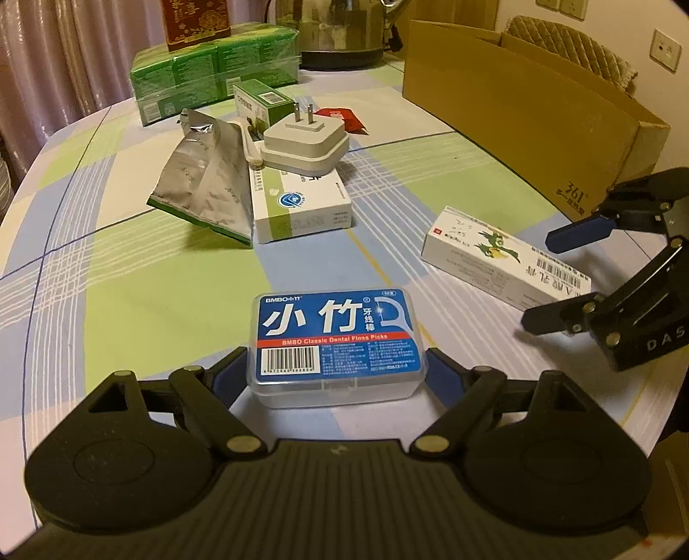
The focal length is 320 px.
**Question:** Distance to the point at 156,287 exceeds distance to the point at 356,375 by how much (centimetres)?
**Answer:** ~8.2 centimetres

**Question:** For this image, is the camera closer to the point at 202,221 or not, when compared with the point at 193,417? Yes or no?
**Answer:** No

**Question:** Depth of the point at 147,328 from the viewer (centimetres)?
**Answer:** ~18.5 centimetres

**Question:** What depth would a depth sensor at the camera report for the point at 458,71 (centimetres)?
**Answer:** ~30.4 centimetres

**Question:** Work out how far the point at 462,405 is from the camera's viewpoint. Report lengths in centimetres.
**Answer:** ~7.6 centimetres

